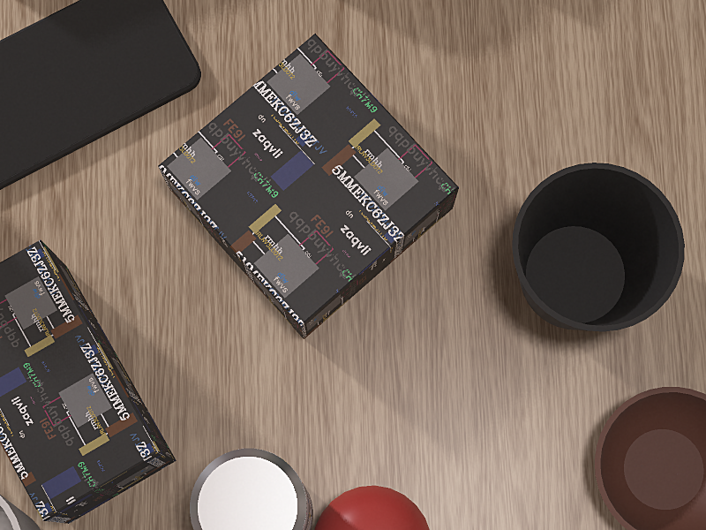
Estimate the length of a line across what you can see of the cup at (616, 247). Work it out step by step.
True span ≈ 8.6 cm
Edges: (513, 241), (684, 252)
Span in the image = √((684 - 513)² + (252 - 241)²) = 171 px
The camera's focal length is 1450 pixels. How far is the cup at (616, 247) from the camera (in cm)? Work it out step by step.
Distance = focal length · true span / span in the image = 1450 · 8.6 / 171 = 72.9 cm
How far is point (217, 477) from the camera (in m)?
0.655
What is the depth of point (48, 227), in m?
0.815
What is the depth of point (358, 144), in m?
0.774
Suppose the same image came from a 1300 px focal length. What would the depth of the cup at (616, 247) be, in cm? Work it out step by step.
Distance = focal length · true span / span in the image = 1300 · 8.6 / 171 = 65.4 cm
